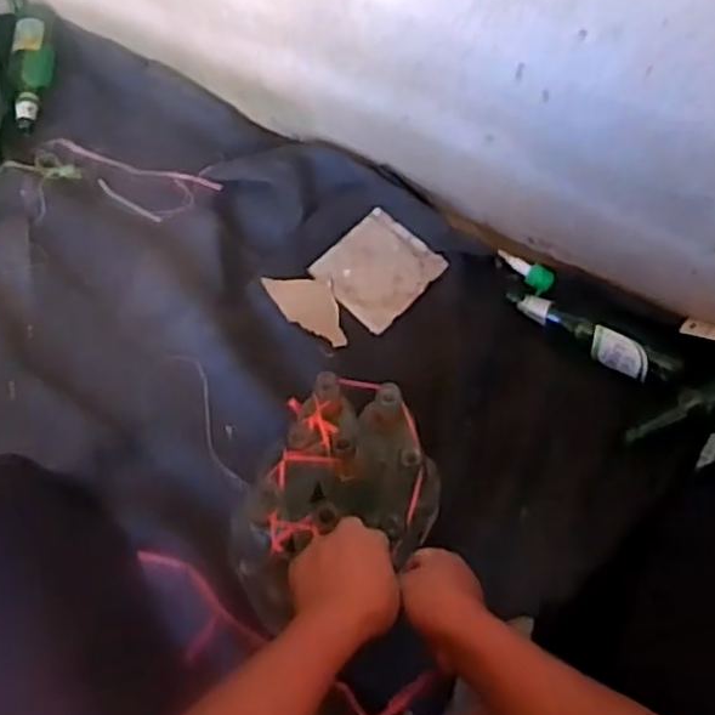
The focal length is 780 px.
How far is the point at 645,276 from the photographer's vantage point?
1.103m

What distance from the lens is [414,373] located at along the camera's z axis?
110.1 centimetres

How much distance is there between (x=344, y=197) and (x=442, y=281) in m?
0.207

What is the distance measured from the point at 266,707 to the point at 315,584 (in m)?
0.136

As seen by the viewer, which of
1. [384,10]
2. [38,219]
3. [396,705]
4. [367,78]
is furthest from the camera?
[38,219]

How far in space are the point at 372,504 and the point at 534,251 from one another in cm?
48.3

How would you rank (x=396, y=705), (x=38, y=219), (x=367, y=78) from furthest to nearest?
(x=38, y=219)
(x=367, y=78)
(x=396, y=705)

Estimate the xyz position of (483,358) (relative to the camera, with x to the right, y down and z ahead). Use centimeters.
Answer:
(17.6, -0.1, 108.8)

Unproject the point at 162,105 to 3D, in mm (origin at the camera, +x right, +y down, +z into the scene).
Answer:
(-327, -425, 1288)

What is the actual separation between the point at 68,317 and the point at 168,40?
1.577 feet

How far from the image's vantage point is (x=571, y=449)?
105.7 cm

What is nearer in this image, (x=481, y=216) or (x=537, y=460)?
(x=537, y=460)

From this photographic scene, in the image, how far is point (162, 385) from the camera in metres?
1.043

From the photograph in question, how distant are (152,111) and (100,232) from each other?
0.833 ft

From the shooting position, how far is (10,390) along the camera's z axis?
1053 mm

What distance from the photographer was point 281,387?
3.550 ft

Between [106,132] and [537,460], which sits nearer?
[537,460]

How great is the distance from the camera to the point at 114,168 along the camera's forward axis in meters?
1.243

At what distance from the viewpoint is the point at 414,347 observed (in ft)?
3.636

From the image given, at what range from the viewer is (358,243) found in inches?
46.29

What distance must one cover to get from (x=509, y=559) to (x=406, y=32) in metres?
0.682

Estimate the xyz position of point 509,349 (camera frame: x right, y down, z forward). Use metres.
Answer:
(0.212, -0.014, 1.092)
